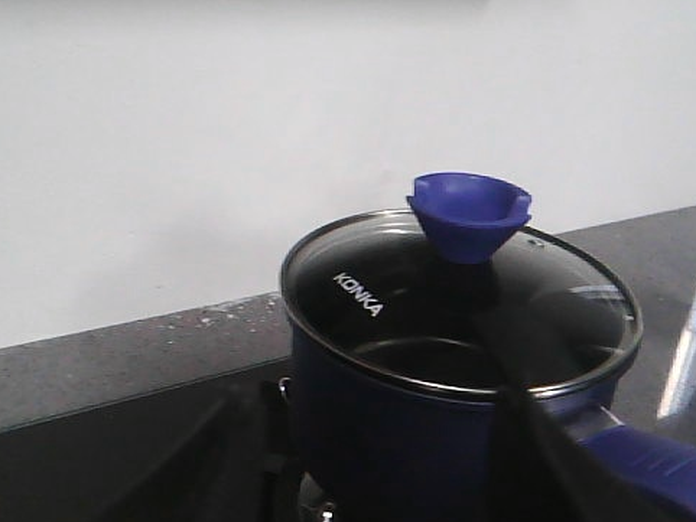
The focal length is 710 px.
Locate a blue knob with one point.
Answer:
[470,214]

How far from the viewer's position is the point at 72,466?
427mm

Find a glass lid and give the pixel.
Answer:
(366,296)

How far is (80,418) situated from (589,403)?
0.322m

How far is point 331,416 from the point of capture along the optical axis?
308mm

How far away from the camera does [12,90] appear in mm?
454

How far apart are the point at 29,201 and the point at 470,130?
1.201ft

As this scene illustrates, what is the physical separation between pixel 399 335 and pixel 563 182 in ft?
1.616

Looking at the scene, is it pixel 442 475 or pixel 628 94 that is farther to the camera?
pixel 628 94

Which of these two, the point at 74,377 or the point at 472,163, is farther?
the point at 472,163

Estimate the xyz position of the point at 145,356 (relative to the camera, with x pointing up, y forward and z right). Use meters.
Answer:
(-0.069, 0.523, -0.146)

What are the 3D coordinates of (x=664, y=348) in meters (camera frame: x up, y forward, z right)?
(-0.069, 0.554, 0.250)

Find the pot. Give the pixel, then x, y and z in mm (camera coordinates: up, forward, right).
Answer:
(394, 437), at (-71, 287, 19)

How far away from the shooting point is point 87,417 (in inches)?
18.22

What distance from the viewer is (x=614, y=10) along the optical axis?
0.654 m

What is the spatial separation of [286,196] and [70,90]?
0.183 meters

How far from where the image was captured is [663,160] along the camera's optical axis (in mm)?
781

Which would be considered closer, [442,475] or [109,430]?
[442,475]

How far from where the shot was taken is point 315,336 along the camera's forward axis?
0.294 meters

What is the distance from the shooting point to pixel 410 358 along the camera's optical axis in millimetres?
277
